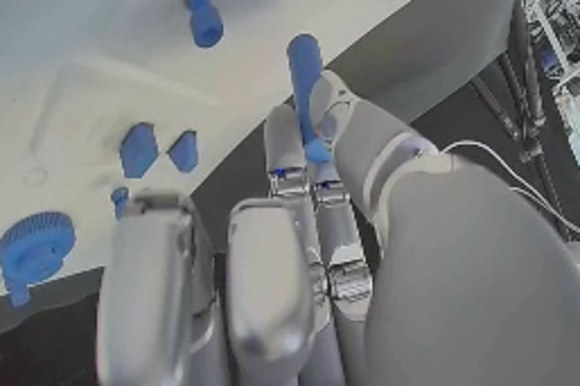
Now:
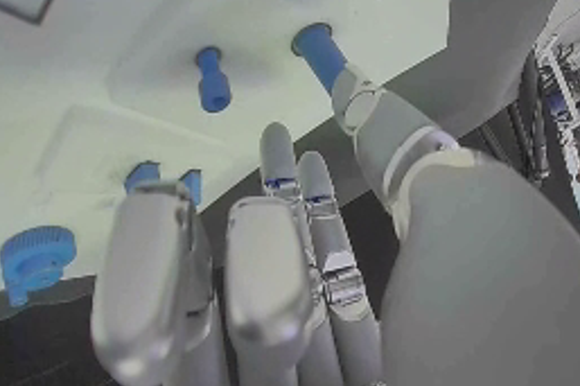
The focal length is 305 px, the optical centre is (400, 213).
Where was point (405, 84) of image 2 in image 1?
[393, 31]
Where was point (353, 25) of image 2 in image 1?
out of view
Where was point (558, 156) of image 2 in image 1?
[553, 108]
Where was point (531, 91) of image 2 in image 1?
[521, 40]
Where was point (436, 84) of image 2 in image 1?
[425, 33]
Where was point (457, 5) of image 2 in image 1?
out of view
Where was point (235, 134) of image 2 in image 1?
[229, 87]
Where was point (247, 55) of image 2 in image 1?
out of view
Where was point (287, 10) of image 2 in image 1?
out of view
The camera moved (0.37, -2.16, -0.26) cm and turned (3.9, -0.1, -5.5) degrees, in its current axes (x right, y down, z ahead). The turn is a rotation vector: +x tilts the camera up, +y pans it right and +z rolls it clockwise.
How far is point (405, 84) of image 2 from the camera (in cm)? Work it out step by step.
In image 1: (393, 31)
Lens distortion: too large to triangulate
Estimated depth: about 26.5 cm
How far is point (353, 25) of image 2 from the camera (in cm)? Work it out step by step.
In image 1: out of view, so can't triangulate
Estimated depth: about 15.3 cm
